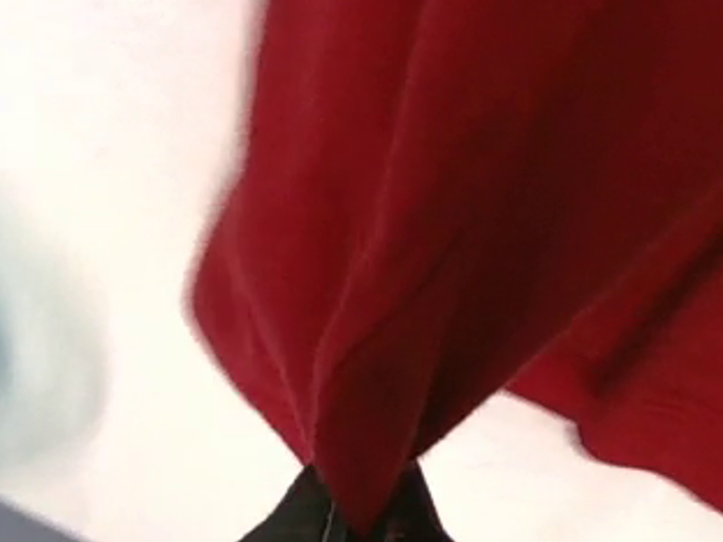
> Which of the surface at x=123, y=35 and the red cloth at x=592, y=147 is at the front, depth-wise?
the red cloth at x=592, y=147
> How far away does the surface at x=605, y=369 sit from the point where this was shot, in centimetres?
approx. 20.6 cm
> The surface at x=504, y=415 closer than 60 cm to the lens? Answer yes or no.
yes
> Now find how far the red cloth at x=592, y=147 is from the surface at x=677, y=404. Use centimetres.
approx. 8.4 cm
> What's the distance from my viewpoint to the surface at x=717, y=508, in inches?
approx. 8.7 in
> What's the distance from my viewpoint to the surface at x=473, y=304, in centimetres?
approx. 13.7 cm
